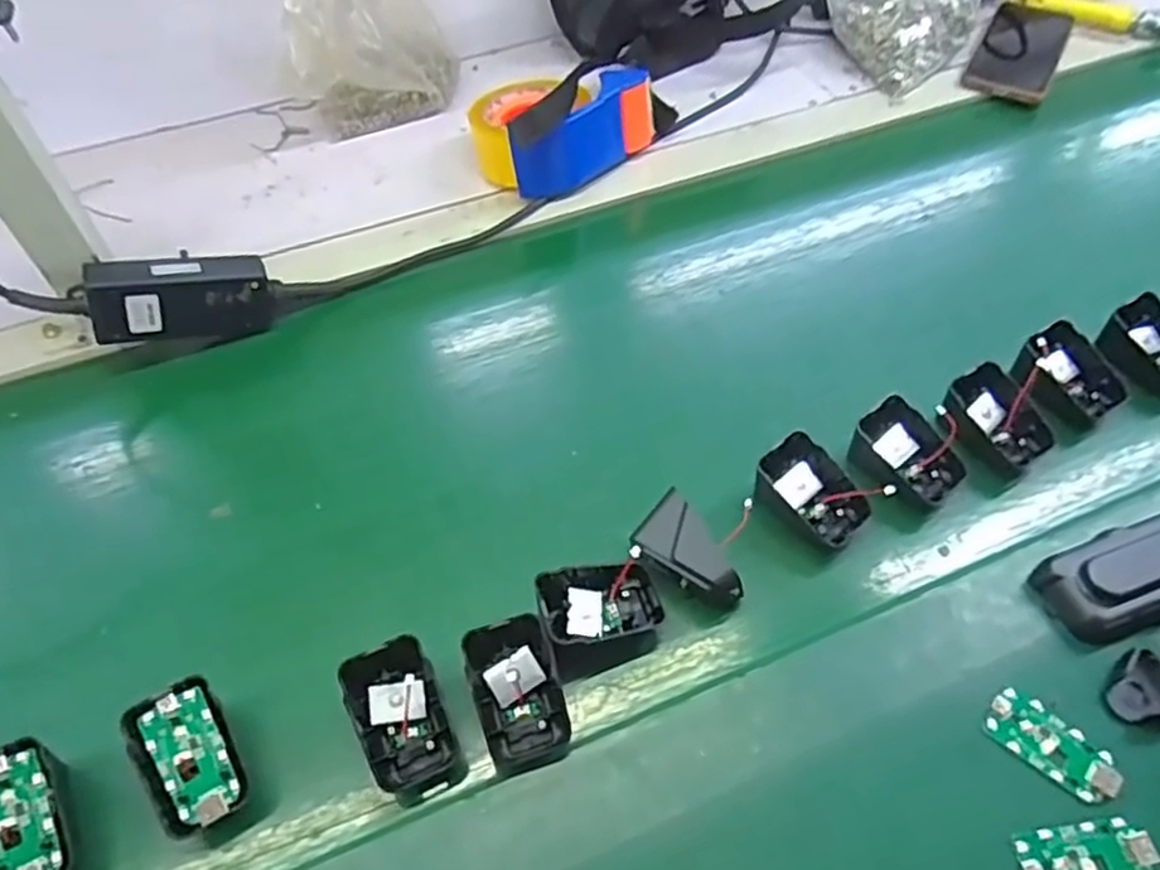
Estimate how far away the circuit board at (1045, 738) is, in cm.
41.0
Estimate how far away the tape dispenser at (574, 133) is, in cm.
69.7
